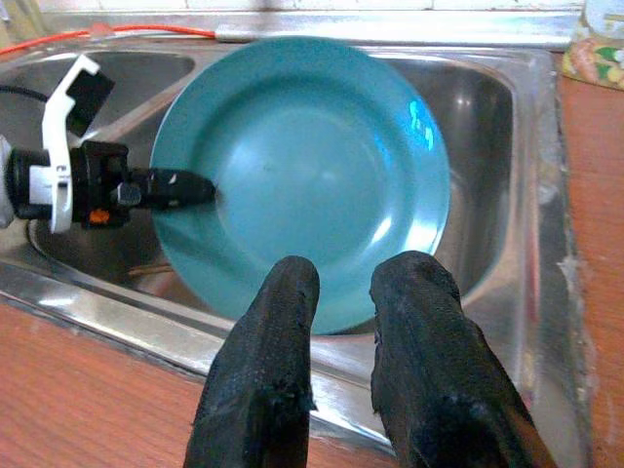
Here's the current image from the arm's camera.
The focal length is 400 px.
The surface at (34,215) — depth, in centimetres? 23 centimetres
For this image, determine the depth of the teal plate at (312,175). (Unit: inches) 12 inches
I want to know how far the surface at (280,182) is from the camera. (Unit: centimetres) 30 centimetres
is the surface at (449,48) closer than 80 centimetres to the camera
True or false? true
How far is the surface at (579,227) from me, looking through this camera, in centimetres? 22 centimetres
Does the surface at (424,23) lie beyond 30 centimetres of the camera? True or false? true
